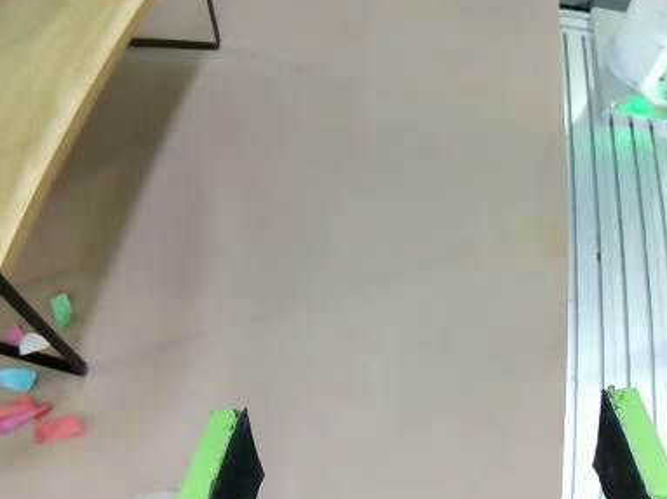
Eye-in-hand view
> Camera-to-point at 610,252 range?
roughly 0.705 m
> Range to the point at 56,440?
roughly 0.475 m
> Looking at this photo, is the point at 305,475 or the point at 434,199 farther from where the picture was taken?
the point at 434,199
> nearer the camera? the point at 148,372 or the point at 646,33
the point at 148,372
